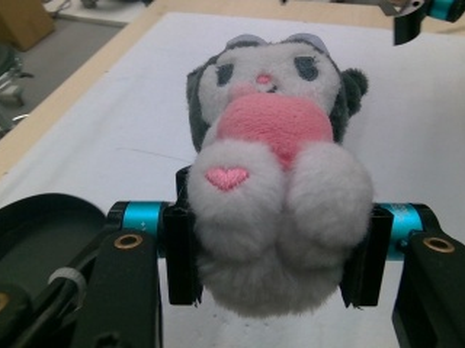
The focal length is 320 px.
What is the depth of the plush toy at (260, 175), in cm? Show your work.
True size ≈ 4.1 cm
Opposite edges: (189, 177), (366, 173)
Apparent size = √((366 − 189)² + (177 − 173)²) = 177 px
Depth = focal length × true size / apparent size = 320 × 4.1 / 177 = 7.4 cm
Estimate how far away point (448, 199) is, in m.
0.28
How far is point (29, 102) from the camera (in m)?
1.65
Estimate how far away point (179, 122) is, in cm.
38.3
